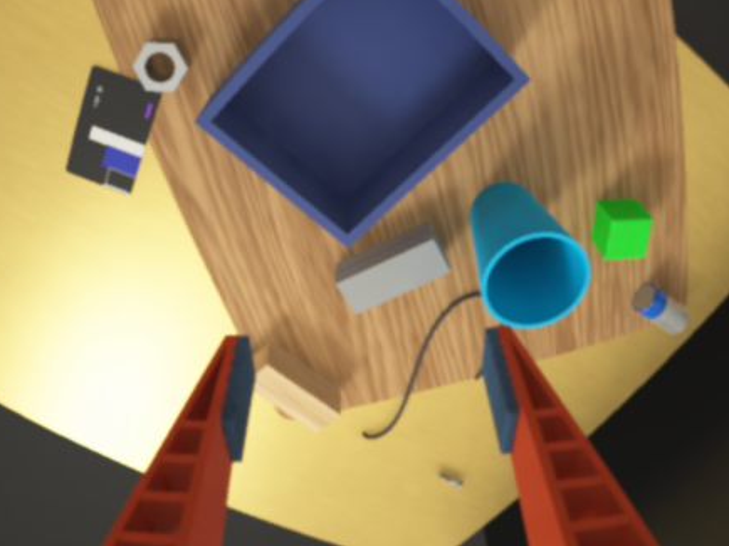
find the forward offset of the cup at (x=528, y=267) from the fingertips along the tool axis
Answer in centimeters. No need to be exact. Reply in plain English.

Still 26 centimeters.

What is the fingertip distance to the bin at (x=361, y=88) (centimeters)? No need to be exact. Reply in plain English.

About 30 centimeters straight-line.

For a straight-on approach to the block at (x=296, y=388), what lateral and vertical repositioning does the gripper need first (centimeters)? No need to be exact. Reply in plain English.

It needs 5 centimeters left and 26 centimeters down.

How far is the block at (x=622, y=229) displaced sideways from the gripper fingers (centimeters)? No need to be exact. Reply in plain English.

Estimate: 19 centimeters right.

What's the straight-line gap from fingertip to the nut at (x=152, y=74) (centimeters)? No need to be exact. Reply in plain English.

I estimate 32 centimeters.

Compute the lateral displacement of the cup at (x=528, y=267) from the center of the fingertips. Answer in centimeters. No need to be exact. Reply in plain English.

It comes to 12 centimeters right.

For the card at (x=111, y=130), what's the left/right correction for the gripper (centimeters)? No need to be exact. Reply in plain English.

Maybe 17 centimeters left.

